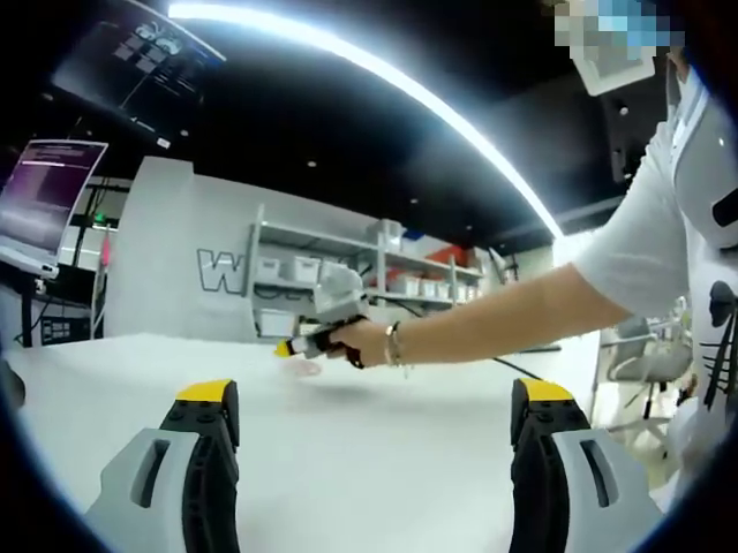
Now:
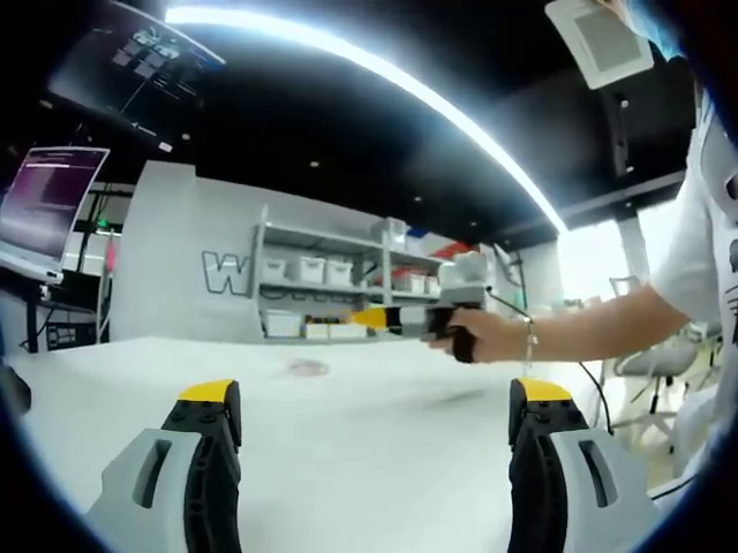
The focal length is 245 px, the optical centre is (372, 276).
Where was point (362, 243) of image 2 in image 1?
[357, 244]
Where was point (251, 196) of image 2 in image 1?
[248, 194]
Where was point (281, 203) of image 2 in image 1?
[278, 202]
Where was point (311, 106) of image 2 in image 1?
[311, 106]
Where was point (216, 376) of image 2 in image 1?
[213, 375]
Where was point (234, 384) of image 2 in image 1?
[232, 384]
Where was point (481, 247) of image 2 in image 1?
[476, 250]
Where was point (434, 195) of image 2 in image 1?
[430, 197]
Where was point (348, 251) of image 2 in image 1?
[343, 252]
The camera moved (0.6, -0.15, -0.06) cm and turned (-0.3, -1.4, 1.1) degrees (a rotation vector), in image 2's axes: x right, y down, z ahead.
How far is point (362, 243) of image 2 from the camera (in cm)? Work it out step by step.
Same point in image 1: (357, 244)
Lens distortion: small
With the camera's turn undone = (357, 244) rotated by (0.3, 1.4, -1.1) degrees = (362, 243)
Parallax in x = 362 − 362 = 0 px, too small to triangulate
Depth ≈ 292.0 cm
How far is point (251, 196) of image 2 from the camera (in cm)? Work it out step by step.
Same point in image 1: (248, 194)
Lens distortion: too large to triangulate
Depth ≈ 271.6 cm
